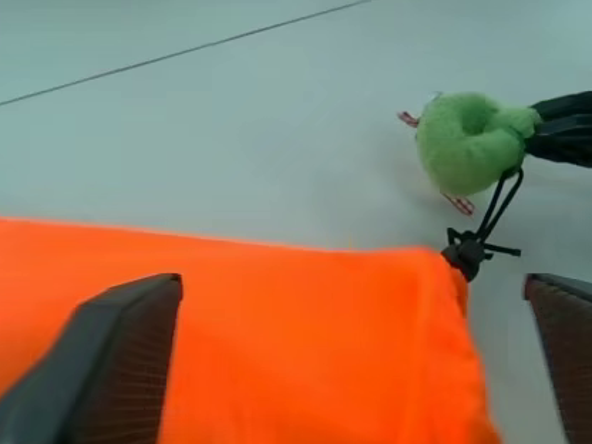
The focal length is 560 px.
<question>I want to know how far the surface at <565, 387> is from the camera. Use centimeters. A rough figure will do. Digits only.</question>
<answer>9</answer>
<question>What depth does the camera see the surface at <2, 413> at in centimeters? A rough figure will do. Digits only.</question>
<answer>6</answer>
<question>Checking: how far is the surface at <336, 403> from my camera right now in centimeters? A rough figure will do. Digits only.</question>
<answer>17</answer>
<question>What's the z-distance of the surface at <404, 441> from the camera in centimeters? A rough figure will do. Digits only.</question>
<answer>16</answer>
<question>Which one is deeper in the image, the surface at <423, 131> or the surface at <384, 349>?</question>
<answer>surface at <423, 131></answer>
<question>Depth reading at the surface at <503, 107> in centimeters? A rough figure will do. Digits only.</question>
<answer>26</answer>
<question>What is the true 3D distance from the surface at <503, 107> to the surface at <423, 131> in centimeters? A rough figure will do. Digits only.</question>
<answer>4</answer>
